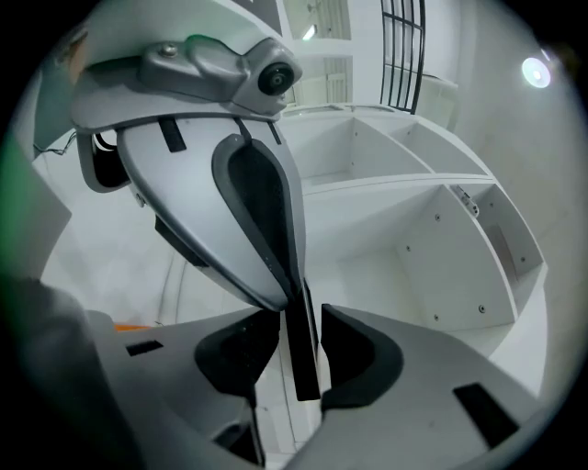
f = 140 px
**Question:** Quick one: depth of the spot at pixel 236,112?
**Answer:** 6.0cm.

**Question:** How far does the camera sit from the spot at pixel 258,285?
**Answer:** 7.1cm.

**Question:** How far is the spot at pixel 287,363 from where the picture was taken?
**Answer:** 26.7cm.

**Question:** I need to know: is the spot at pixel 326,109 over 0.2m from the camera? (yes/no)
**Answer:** Yes.

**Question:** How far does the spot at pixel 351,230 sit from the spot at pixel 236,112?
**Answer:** 25.8cm.

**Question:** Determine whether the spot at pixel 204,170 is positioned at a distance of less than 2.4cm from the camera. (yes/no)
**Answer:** No.

